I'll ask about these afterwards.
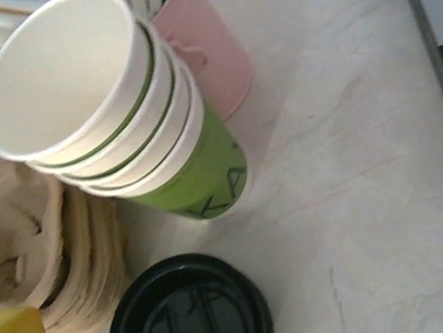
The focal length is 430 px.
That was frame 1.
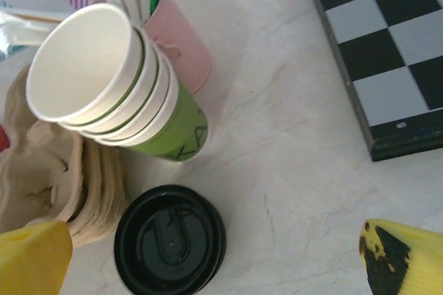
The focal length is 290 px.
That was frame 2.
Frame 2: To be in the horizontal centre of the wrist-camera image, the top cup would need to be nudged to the right.
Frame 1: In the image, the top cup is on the left.
